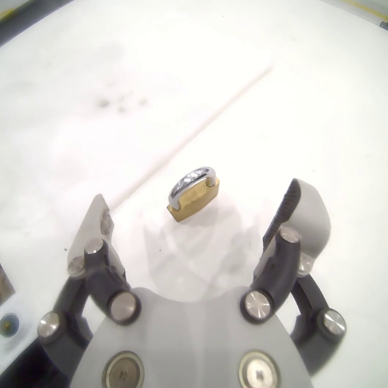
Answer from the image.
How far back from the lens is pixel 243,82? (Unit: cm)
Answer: 21.2
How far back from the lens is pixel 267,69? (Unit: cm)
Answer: 21.6
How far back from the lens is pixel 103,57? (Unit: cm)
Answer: 24.7
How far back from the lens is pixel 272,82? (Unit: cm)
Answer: 20.8
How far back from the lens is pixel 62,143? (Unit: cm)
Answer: 20.2
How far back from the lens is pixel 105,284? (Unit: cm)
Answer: 6.5
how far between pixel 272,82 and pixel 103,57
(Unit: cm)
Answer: 24.3
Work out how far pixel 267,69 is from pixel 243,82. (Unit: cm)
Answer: 4.1
